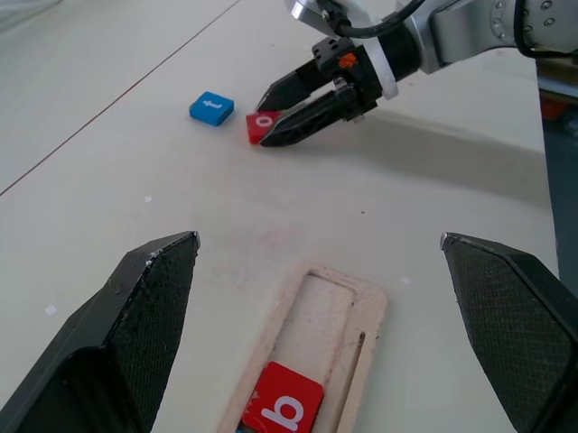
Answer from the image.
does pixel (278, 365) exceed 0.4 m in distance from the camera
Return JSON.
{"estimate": false}
